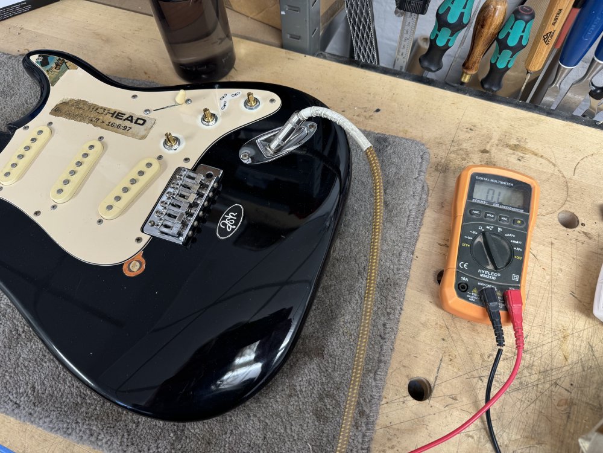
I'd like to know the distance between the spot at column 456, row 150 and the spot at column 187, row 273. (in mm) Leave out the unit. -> 308
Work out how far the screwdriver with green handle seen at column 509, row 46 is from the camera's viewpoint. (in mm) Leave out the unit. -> 531
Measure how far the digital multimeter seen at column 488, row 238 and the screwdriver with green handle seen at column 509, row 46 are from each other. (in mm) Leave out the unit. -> 214
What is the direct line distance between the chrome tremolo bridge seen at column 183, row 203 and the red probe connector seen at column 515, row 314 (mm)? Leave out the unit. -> 303
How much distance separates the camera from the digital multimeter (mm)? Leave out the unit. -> 461
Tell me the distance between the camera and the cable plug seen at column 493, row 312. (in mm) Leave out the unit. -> 432
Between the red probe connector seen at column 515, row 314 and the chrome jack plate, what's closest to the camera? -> red probe connector
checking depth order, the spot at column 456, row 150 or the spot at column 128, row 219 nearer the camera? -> spot at column 128, row 219
